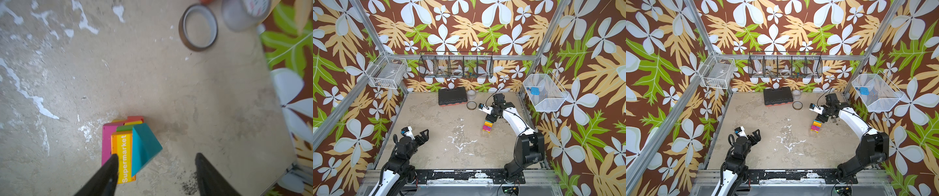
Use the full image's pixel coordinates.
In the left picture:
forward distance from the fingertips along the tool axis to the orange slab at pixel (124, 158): 30 mm
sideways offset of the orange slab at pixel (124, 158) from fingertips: left: 38 mm
